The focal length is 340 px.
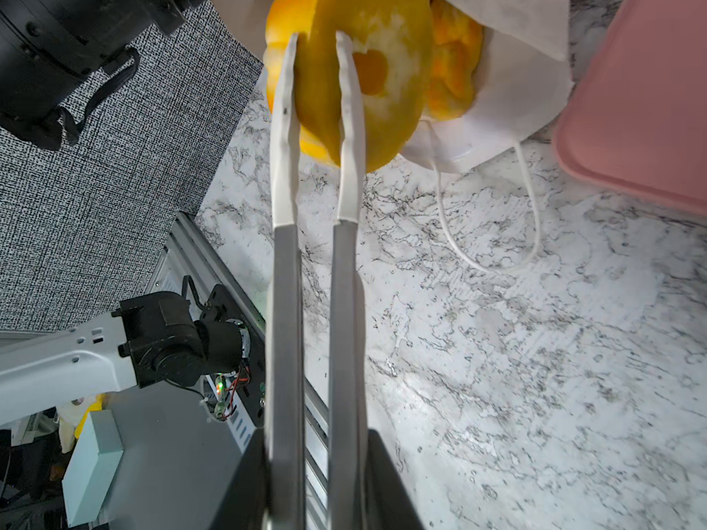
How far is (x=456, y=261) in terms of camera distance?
0.303m

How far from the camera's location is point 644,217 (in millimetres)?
239

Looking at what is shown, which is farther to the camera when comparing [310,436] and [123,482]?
[123,482]

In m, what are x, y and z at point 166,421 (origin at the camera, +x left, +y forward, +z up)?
(0.305, 0.520, -0.238)

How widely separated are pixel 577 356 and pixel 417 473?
0.152m

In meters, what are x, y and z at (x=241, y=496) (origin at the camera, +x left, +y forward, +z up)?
(0.021, 0.060, -0.040)

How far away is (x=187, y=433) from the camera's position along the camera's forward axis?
0.482 metres

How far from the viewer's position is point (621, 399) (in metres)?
0.231

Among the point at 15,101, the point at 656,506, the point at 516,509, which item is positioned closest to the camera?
the point at 15,101

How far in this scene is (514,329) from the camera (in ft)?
0.887

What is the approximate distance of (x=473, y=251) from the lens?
297 mm

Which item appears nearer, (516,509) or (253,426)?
(516,509)

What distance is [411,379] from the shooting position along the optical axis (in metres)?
0.308

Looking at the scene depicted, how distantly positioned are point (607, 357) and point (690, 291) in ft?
0.187

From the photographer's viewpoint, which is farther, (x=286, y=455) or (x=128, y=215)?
(x=128, y=215)

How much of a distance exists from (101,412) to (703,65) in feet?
2.991

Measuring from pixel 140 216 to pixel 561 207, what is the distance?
62.7cm

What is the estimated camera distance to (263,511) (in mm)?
63

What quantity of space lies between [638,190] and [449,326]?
0.501ft

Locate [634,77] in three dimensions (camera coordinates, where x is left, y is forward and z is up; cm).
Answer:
(-19.3, 25.1, 12.2)

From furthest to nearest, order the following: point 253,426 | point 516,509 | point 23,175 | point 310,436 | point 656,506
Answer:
point 23,175
point 253,426
point 310,436
point 516,509
point 656,506

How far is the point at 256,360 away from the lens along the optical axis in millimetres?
413

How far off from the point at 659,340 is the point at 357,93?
23.6 cm
